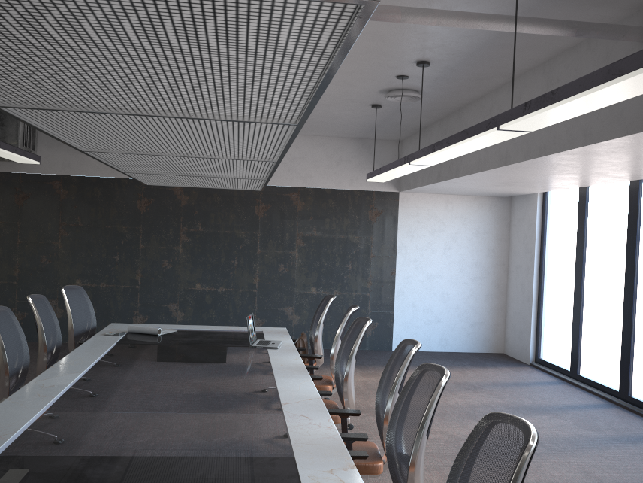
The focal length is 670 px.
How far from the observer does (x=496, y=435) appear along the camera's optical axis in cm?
239

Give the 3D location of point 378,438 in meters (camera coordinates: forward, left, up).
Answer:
(5.95, -0.51, -1.77)

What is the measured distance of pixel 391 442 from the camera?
11.4ft

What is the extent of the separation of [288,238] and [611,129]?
638 centimetres

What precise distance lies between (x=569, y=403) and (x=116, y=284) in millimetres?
6590

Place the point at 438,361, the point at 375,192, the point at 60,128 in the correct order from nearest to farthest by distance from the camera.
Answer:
the point at 60,128 → the point at 438,361 → the point at 375,192

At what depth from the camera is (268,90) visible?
2.44 metres

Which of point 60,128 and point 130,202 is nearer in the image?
point 60,128

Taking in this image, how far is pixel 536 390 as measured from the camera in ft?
27.0

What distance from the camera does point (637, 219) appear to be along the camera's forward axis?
757 centimetres

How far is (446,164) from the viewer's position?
327 inches

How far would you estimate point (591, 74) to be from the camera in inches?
113

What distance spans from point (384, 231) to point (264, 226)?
1.90 m

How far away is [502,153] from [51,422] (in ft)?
15.6

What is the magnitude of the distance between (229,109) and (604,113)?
10.1 ft

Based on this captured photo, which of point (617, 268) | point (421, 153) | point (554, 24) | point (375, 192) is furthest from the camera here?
point (375, 192)

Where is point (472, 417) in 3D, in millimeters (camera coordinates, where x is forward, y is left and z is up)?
(6815, -1540, -1802)

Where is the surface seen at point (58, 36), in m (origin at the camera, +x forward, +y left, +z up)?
(1.85, 0.73, 0.57)

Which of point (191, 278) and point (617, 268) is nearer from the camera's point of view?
point (617, 268)

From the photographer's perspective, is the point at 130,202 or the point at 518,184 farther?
the point at 130,202

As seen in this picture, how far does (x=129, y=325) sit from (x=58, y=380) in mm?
2195

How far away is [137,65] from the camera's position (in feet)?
7.00

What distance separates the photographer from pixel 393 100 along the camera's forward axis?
7231 millimetres
